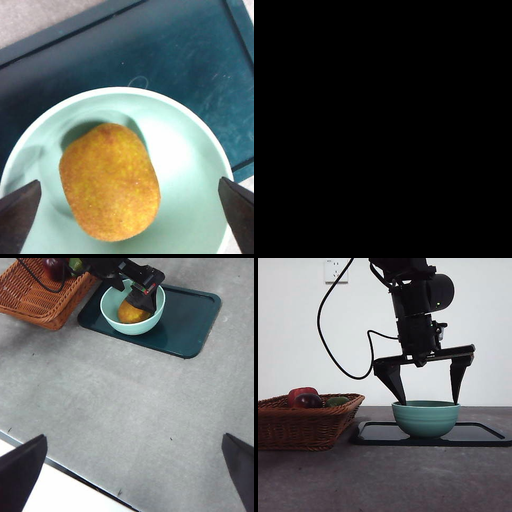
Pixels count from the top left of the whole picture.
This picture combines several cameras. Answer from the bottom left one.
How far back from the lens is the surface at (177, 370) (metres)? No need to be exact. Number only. 0.42
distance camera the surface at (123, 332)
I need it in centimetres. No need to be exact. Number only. 44
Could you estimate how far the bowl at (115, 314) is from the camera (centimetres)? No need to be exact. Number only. 47
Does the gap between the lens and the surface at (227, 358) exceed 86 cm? No
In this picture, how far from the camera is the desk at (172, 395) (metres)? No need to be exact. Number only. 0.40
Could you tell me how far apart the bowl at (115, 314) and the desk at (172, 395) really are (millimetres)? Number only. 197
